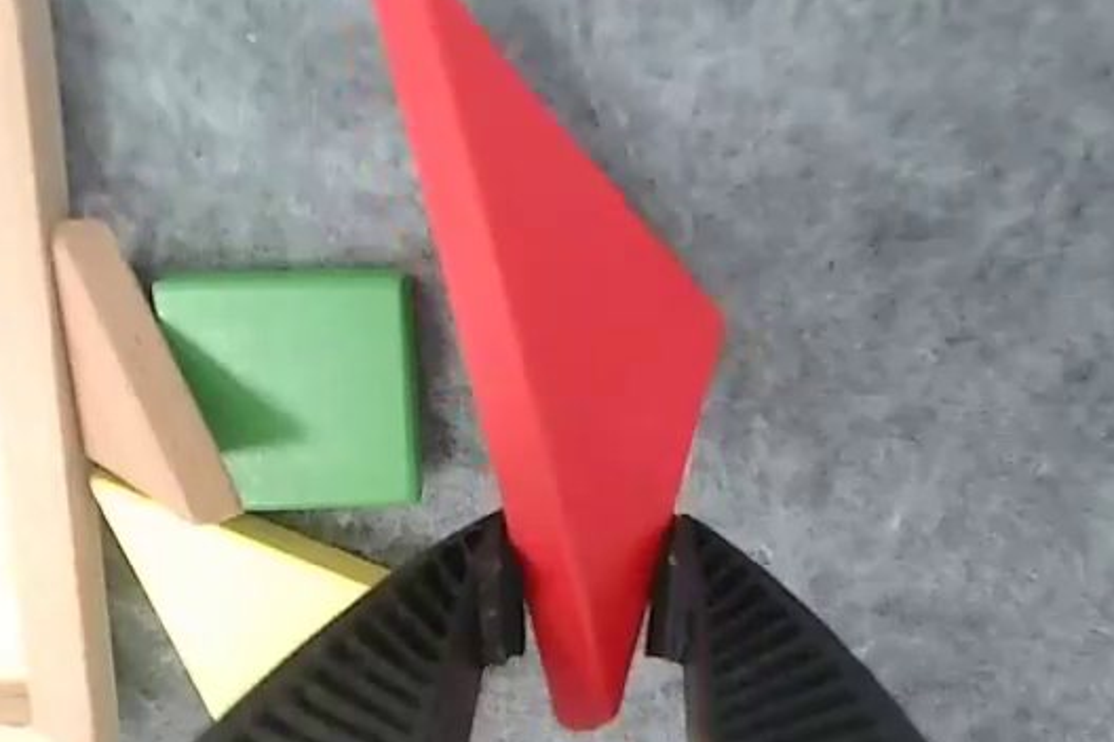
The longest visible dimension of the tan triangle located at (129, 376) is 4.4 cm.
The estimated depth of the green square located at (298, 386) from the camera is 14.2 cm.
